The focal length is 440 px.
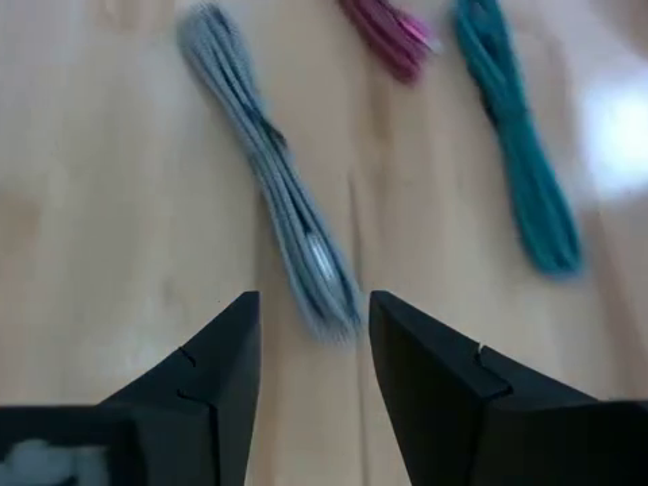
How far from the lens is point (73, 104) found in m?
0.19

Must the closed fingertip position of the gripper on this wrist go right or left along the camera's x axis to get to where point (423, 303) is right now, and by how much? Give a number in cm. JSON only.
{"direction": "right", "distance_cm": 4.3}

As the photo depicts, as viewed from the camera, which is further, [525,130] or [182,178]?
[525,130]

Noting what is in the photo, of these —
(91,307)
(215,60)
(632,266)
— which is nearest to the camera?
(91,307)

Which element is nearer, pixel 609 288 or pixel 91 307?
pixel 91 307

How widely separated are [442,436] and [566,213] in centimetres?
17.6

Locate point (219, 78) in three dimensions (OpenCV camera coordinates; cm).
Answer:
(-5.0, -7.8, 20.5)

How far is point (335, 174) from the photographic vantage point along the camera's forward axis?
0.681 feet

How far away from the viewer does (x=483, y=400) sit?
0.07m

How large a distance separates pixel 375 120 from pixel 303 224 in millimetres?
72

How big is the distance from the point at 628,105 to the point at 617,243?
0.09 metres

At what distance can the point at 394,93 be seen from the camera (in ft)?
0.76

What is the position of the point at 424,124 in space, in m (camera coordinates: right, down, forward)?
(0.050, -0.060, 0.228)

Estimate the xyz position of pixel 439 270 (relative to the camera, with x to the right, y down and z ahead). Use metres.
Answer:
(0.052, 0.013, 0.206)

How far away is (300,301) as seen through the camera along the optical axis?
18.0cm

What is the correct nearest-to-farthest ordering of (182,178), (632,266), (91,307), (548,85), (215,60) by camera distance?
(91,307) → (182,178) → (215,60) → (632,266) → (548,85)

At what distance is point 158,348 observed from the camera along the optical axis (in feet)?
0.55

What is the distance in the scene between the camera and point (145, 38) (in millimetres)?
206

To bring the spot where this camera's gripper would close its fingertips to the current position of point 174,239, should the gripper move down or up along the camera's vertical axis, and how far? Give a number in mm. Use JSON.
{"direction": "up", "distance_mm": 20}

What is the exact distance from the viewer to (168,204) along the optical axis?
0.18 meters

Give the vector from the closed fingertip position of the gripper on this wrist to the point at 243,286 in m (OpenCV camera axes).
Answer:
(-0.033, 0.000, 0.072)

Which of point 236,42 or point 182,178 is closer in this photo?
point 182,178

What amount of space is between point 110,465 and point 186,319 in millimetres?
143

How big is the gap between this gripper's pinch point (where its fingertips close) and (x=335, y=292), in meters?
0.07

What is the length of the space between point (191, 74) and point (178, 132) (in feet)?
0.11

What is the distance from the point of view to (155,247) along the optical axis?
0.18m

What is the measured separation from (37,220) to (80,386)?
69 mm
